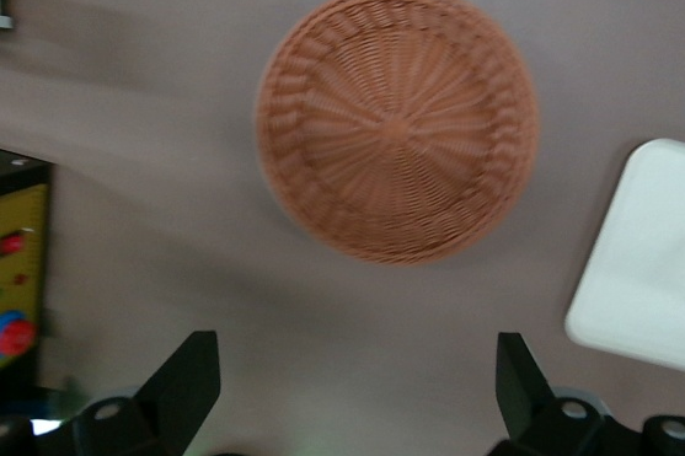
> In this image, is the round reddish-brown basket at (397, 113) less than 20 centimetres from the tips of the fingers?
No.
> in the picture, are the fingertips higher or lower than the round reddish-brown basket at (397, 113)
Lower.
